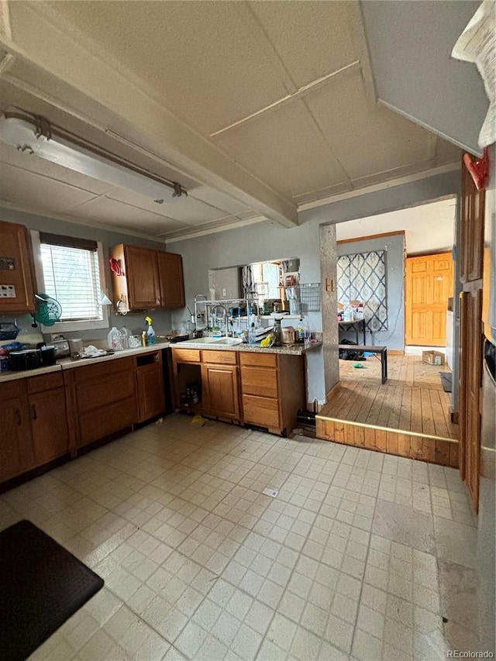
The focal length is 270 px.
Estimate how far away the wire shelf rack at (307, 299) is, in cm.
296.6
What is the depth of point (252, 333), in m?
2.96
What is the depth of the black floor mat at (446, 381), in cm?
332.4
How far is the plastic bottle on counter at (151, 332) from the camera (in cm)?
348.0
